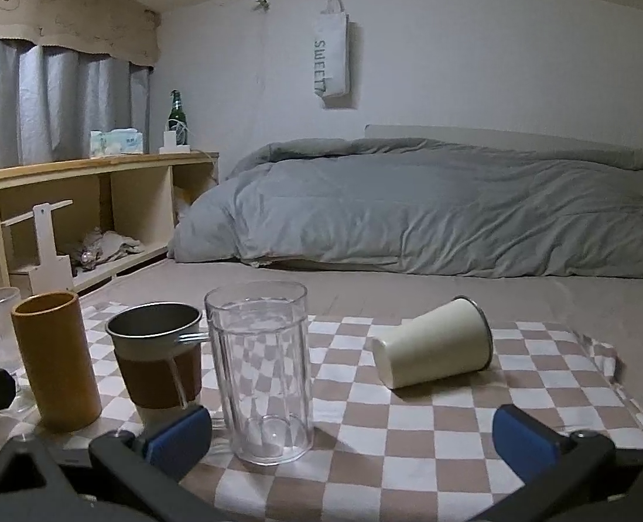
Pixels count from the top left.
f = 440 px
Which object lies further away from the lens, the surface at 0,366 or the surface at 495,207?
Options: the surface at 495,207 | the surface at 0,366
the surface at 495,207
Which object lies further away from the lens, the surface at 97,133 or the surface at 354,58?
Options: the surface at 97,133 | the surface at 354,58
the surface at 354,58
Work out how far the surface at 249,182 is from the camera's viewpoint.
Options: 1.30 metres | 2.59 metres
1.30 metres
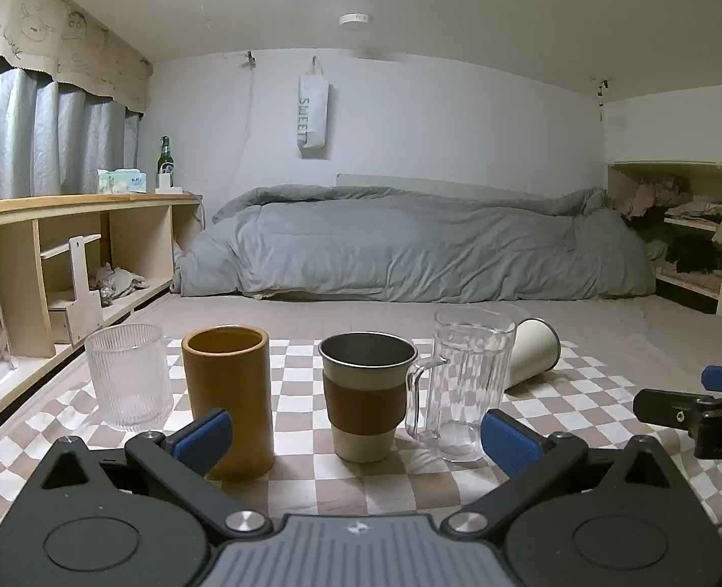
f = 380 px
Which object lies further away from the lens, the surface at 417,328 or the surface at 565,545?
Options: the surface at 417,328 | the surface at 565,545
the surface at 417,328
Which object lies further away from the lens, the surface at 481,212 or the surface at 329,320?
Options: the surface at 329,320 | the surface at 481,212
the surface at 481,212
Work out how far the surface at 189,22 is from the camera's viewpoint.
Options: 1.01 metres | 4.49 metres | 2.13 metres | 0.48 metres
1.01 metres
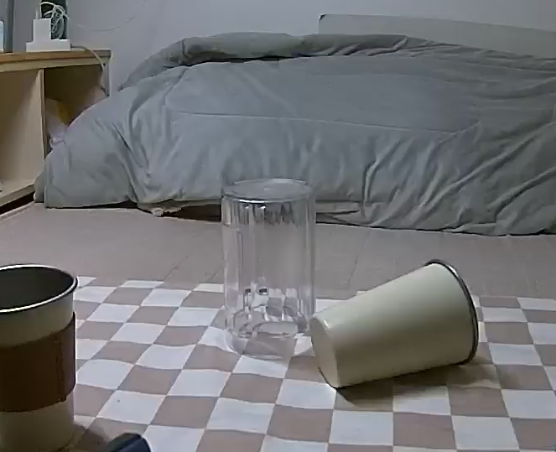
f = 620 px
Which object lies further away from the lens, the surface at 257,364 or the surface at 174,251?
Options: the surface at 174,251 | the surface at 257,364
the surface at 174,251
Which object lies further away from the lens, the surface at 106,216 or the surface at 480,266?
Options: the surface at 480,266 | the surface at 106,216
the surface at 106,216
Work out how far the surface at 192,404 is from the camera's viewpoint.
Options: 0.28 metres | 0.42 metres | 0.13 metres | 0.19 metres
0.42 metres
